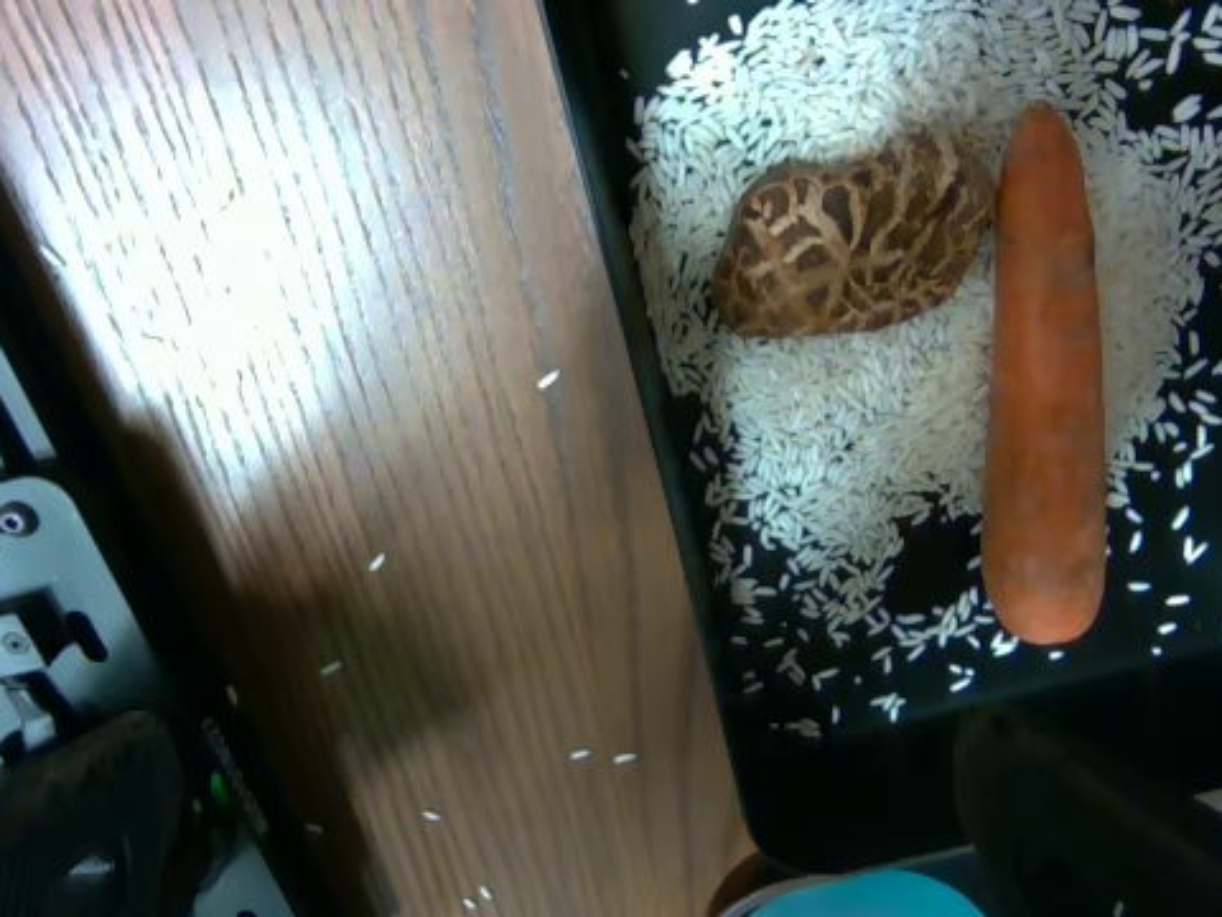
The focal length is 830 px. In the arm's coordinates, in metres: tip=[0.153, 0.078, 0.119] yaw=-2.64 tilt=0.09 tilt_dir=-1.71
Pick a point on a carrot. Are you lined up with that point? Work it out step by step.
Carrot: at (1047, 441)
Where the gripper would land: (540, 399)
Offset right in the image ≈ 0.119 m
Offset up in the image ≈ -0.001 m
Image right, in the arm's axes = (cos(yaw), sin(yaw)) = (cos(-2.64), sin(-2.64)) = (-0.877, -0.481)
Image up, in the arm's axes = (-sin(yaw), cos(yaw)) = (0.481, -0.877)
Move = offset right × image right + offset up × image up = 0.119 × (-0.877, -0.481) + (-0.001) × (0.481, -0.877) = (-0.105, -0.056) m
New position = tip + move = (0.153, 0.078) + (-0.105, -0.056) = (0.048, 0.022) m
Distance to move = √((-0.105)² + (-0.056)²) = 0.119 m
Lined up (within 0.02 m)? 0.119 ≥ 0.02, so no
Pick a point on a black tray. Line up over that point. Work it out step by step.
Black tray: at (1220, 714)
Where the gripper would land: (540, 399)
Offset right in the image ≈ 0.198 m
Offset up in the image ≈ -0.090 m
Image right, in the arm's axes = (cos(yaw), sin(yaw)) = (cos(-2.64), sin(-2.64)) = (-0.877, -0.481)
Image up, in the arm's axes = (-sin(yaw), cos(yaw)) = (0.481, -0.877)
Move = offset right × image right + offset up × image up = 0.198 × (-0.877, -0.481) + (-0.090) × (0.481, -0.877) = (-0.217, -0.016) m
New position = tip + move = (0.153, 0.078) + (-0.217, -0.016) = (-0.064, 0.062) m
Distance to move = √((-0.217)² + (-0.016)²) = 0.218 m
Already lined up (within 0.02 m)? 0.218 ≥ 0.02, so no
